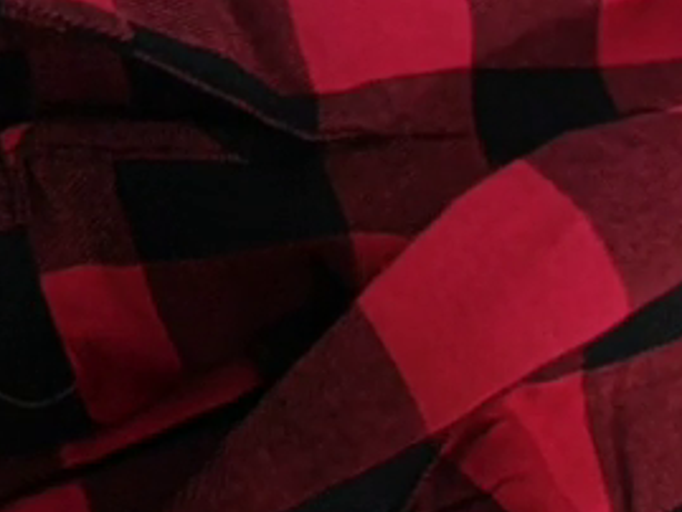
how far the spot at (429,143) from the shirt located at (386,264)
1.1 in
What's the depth of the shirt located at (386,264) in this frame?
5.5 in
Given 13 in, is the spot at (143,105) nearer the camera than that?
yes
Which is nearer in depth, the spot at (561,8) or the spot at (209,475)?
the spot at (209,475)
What's the depth of the spot at (21,315) in this frame?
5.4 in
How far is the spot at (262,280) from me, looking through this camera?
5.7 in
How far from the camera would you say the spot at (429,143) is?
6.1 in
How far would I have to move to get from the spot at (262,280) to the spot at (143,105) in a straight line?
1.5 in
